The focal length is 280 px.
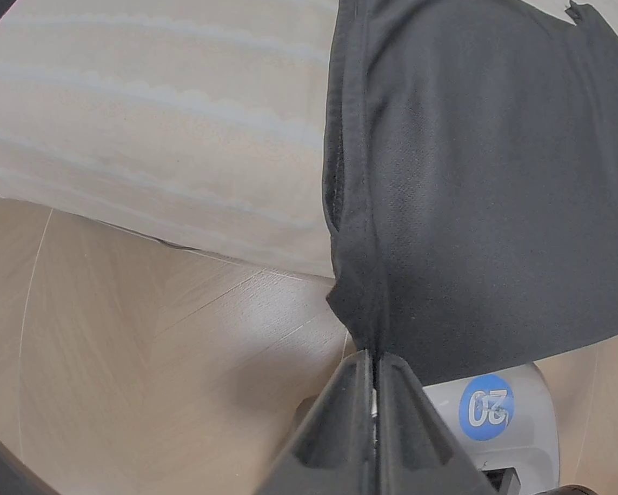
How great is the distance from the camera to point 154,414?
541 millimetres

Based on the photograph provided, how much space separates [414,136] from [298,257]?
164mm

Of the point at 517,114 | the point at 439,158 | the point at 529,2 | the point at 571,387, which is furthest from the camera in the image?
the point at 571,387

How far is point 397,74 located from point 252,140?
0.420 ft

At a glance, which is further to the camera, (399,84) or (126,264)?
(126,264)

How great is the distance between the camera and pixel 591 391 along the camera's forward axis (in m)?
0.538

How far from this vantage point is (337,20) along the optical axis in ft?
0.701

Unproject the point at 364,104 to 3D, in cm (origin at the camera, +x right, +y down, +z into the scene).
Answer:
(3.7, -10.2, 18.3)

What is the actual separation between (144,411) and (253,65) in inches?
26.58

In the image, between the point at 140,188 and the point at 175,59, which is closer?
the point at 175,59

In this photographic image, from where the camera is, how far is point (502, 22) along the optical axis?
0.223 m

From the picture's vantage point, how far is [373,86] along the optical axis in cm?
19.1

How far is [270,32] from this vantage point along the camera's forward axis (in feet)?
0.689

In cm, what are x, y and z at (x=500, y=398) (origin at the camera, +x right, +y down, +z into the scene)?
(25.7, 22.6, 31.8)

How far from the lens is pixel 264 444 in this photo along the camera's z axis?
0.541 metres

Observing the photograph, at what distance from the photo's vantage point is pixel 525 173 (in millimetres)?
186

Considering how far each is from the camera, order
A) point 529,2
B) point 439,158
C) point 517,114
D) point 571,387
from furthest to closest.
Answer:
point 571,387, point 529,2, point 517,114, point 439,158

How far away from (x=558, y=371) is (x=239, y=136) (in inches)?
36.07

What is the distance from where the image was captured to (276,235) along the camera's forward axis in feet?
0.846

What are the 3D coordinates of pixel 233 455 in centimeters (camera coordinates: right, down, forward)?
(-17.6, 43.6, 53.3)

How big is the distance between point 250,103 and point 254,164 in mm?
48

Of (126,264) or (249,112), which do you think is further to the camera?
(126,264)

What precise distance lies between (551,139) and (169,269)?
69.7cm
